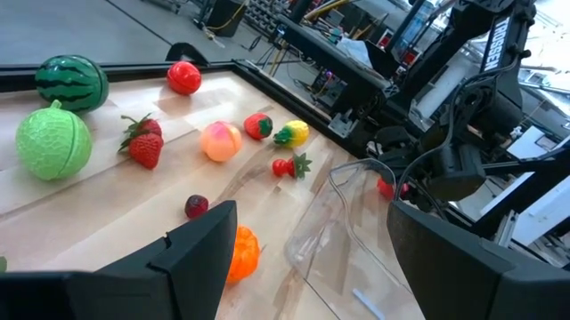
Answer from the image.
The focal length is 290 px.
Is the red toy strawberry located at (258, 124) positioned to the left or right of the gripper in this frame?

left

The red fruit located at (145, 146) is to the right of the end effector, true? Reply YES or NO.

NO

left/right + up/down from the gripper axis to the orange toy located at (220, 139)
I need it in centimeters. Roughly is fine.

left: 10, then down: 4

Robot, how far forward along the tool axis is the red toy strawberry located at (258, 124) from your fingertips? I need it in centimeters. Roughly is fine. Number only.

38

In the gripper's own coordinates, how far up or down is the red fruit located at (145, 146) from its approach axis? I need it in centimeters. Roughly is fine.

down: 3

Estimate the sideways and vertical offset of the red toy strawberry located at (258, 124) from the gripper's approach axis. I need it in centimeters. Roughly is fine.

left: 6, then down: 5

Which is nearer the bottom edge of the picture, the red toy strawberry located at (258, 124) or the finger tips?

the finger tips

